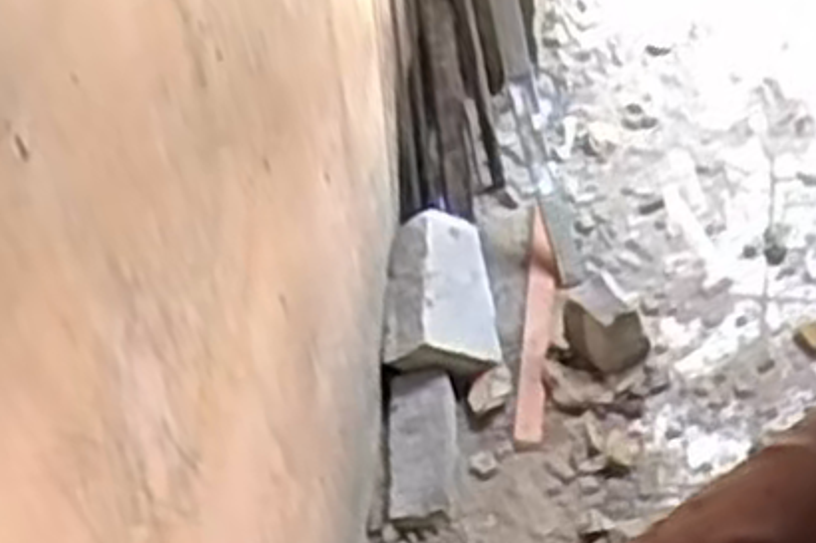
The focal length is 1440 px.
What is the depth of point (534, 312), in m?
1.80
